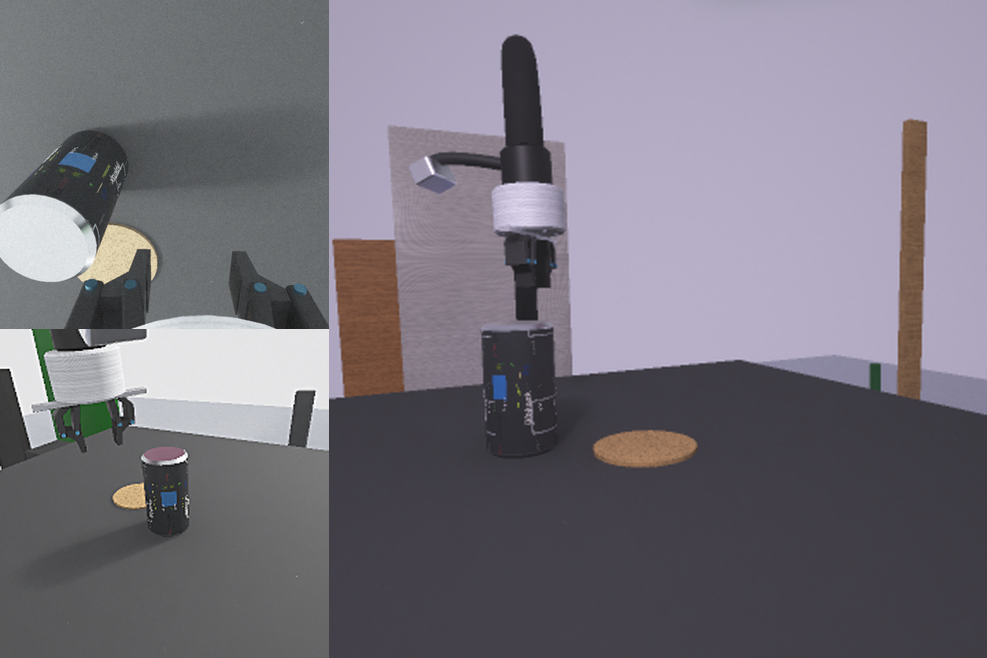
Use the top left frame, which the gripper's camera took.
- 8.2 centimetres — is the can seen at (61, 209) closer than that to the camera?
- No.
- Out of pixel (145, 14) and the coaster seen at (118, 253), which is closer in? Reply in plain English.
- The nearer one is pixel (145, 14).
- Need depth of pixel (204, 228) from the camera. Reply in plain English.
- It's 32.3 centimetres away.
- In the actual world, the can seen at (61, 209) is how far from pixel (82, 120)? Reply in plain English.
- 12.4 centimetres or so.
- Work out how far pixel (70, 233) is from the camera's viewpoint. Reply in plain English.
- The camera is 18.4 centimetres from pixel (70, 233).
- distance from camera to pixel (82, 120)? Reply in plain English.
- I'd estimate 28.3 centimetres.
